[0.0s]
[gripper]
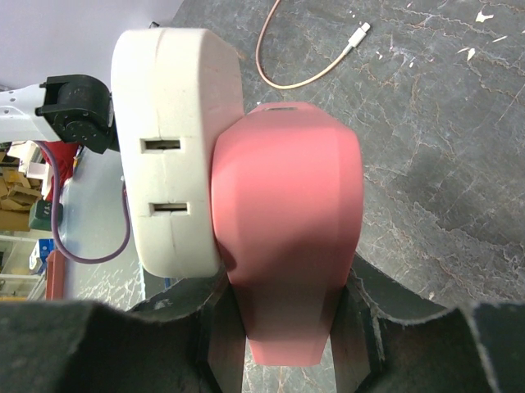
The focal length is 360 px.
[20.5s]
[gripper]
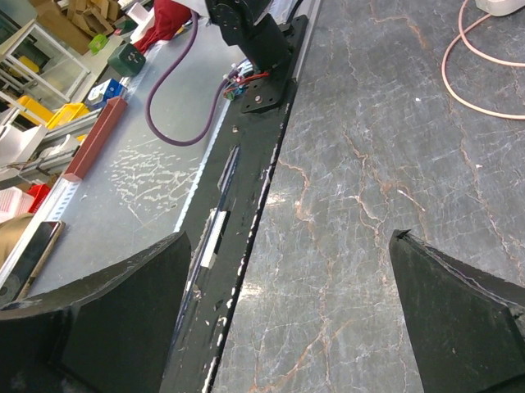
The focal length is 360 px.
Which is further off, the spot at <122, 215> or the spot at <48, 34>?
the spot at <48, 34>
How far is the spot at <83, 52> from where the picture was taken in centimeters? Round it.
452 cm
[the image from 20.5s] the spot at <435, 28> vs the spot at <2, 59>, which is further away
the spot at <2, 59>
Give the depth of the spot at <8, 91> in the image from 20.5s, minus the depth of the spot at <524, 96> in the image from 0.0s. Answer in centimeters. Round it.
396 cm
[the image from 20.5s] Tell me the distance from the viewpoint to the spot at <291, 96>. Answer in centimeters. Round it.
47 cm
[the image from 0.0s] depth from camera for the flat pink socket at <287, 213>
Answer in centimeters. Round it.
7 cm
